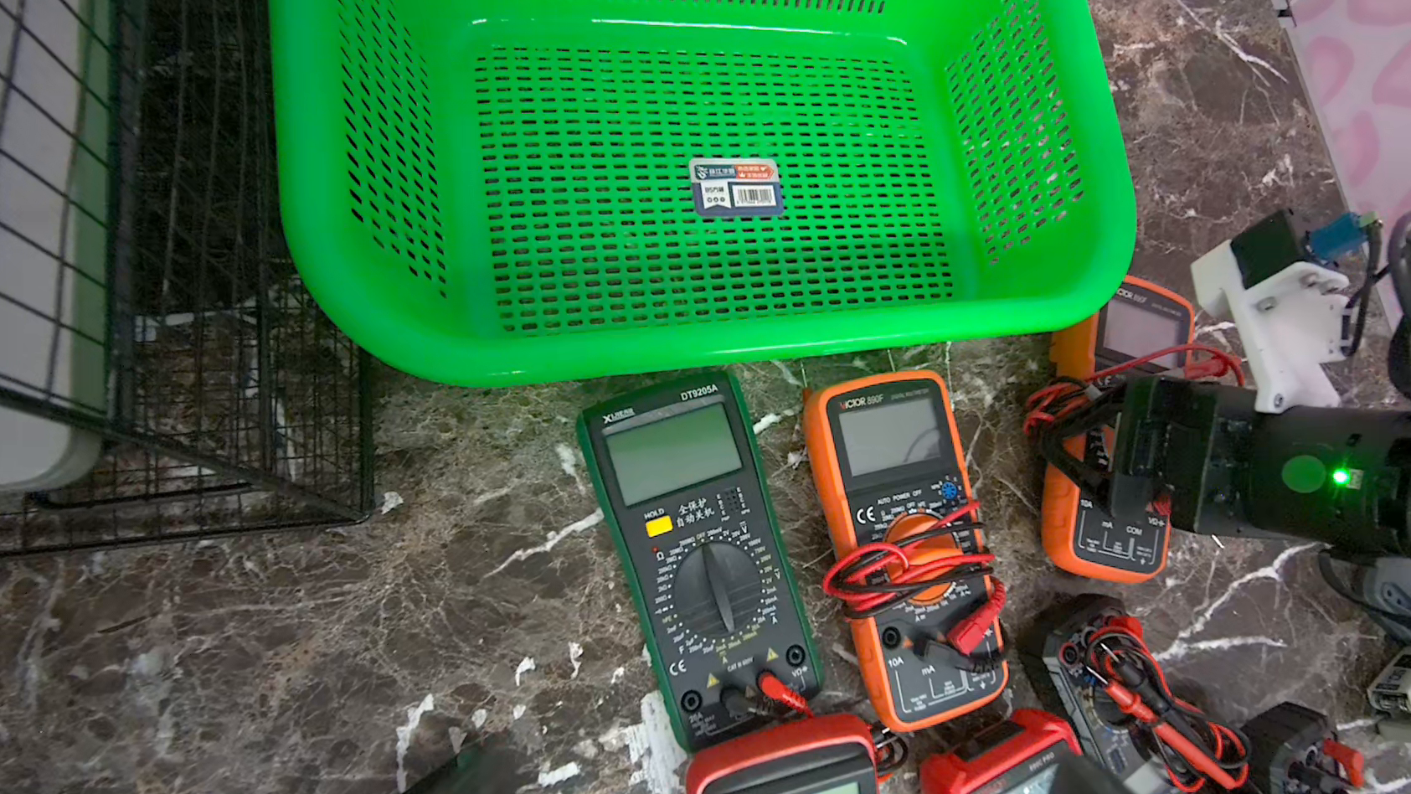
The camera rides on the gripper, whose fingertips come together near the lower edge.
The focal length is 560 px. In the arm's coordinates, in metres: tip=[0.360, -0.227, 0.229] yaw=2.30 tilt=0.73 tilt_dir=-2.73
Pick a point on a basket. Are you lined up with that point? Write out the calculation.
Basket: pixel (692, 349)
Where the gripper would land, going straight down: (675, 664)
Error right in the picture ≈ -0.005 m, after correcting for the viewing angle (in raw pixels, the point is right of the landing spot)
Error up in the picture ≈ 0.120 m
Picture right, in the arm's axes = (cos(yaw), sin(yaw)) = (cos(2.30), sin(2.30)) = (-0.666, 0.746)
Picture up, in the arm's axes = (-sin(yaw), cos(yaw)) = (-0.746, -0.666)
Move = error right × picture right + error up × picture up = -0.005 × (-0.666, 0.746) + 0.120 × (-0.746, -0.666) = (-0.086, -0.084) m
Target = tip + move = (0.360, -0.227) + (-0.086, -0.084) = (0.274, -0.311) m
Length of the move = √((-0.086)² + (-0.084)²) = 0.120 m
Lined up (within 0.02 m)? 0.120 ≥ 0.02, so no
